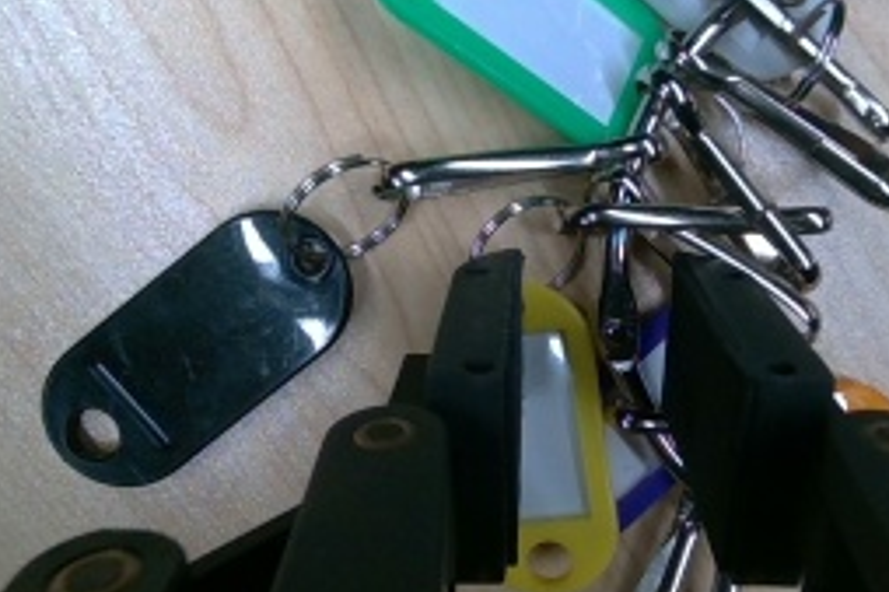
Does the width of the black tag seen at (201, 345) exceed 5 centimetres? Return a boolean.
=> False
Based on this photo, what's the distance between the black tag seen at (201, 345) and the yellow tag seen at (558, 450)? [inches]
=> 2.0 inches
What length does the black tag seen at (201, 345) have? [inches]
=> 1.9 inches
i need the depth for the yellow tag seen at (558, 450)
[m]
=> 0.095 metres
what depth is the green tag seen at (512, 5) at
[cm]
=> 10.0 centimetres
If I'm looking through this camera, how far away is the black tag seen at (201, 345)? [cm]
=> 10.5 centimetres
